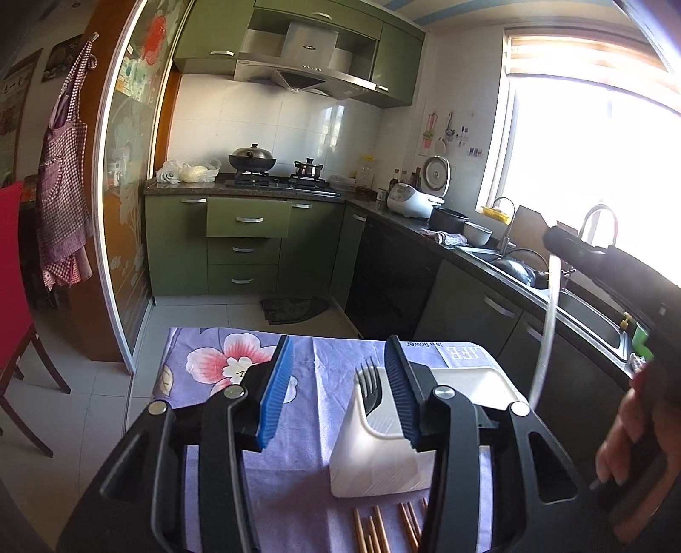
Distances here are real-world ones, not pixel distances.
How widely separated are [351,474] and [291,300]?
1.735 meters

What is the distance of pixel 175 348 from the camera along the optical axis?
348 mm

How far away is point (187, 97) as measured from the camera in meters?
1.337

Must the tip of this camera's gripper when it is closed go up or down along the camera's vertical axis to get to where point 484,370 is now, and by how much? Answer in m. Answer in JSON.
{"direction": "down", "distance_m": 0.050}

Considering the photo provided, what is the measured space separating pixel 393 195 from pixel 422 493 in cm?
146.8

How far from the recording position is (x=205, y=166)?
1554 millimetres

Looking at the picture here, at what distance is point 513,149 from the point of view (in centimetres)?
120.6

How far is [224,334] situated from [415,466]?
362 mm

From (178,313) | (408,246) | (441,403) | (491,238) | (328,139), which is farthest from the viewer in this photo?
(328,139)

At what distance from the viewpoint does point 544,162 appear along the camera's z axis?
1.032 meters

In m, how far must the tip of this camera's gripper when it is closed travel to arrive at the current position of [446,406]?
0.071

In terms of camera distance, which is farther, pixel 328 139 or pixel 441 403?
pixel 328 139

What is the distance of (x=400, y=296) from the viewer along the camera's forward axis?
121.6 centimetres

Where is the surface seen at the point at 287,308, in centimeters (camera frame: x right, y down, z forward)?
(-35.4, 20.4, 179.6)

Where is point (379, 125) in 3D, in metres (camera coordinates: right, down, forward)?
(0.377, -1.392, 2.062)

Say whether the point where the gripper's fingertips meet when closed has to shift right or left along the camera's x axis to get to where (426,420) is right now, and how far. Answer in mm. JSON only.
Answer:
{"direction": "right", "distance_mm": 27}

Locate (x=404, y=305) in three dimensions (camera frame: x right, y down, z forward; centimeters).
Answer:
(31.1, 12.5, 119.1)

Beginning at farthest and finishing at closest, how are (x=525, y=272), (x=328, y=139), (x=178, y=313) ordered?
(x=328, y=139) → (x=178, y=313) → (x=525, y=272)

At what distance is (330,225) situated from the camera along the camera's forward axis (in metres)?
1.695

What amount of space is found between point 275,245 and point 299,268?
243 mm

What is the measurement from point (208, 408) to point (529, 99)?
192.5 cm

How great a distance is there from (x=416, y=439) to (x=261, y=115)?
7.009 feet

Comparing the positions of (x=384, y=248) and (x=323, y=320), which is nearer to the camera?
(x=384, y=248)

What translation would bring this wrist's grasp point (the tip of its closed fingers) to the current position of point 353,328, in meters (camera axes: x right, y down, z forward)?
(0.101, 0.294, 1.593)

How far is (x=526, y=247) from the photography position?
3.416ft

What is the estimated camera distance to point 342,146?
204.2 centimetres

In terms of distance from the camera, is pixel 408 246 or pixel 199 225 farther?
pixel 199 225
